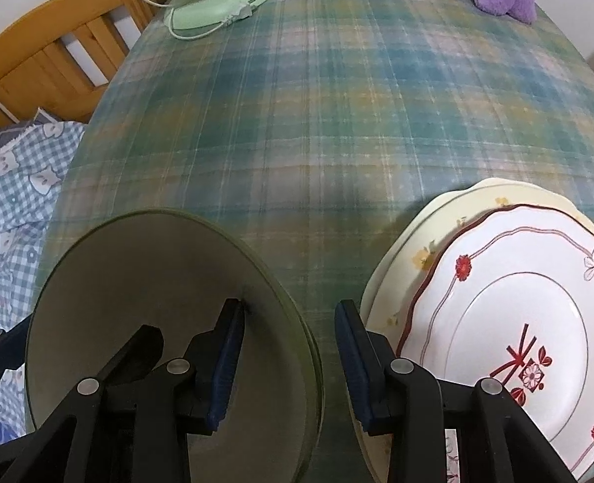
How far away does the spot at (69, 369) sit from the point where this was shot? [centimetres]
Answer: Approximately 10.4 cm.
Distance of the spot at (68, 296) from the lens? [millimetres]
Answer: Somewhere near 106 mm.
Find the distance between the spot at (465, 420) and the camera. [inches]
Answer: Looks like 2.5 in.
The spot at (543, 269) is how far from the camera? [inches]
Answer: Somewhere near 5.4 in.
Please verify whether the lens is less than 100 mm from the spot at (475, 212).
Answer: no
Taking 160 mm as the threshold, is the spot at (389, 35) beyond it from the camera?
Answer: yes
